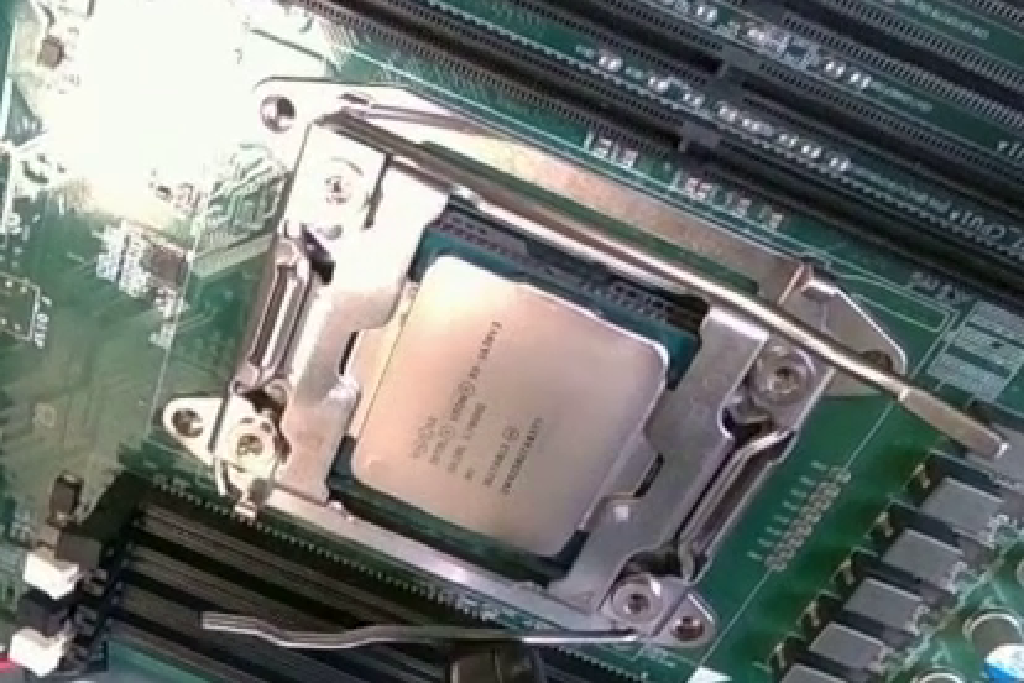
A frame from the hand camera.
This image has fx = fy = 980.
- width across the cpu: 1.5 inches
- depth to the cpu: 5.8 inches
